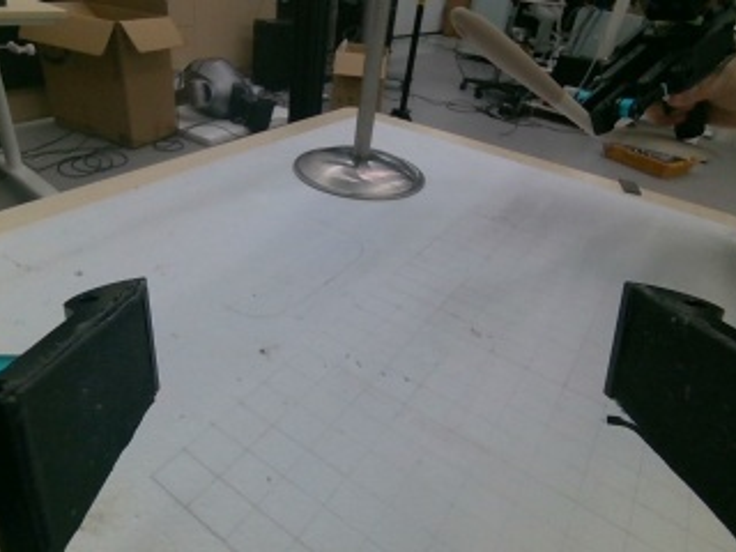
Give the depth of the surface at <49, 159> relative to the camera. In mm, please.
1850 mm
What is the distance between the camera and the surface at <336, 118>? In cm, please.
76.7 cm
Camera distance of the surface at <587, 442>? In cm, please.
28.1 cm
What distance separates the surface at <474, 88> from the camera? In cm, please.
370.5 cm
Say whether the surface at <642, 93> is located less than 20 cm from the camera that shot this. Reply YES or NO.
NO
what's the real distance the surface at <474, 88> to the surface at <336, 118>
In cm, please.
325.4 cm
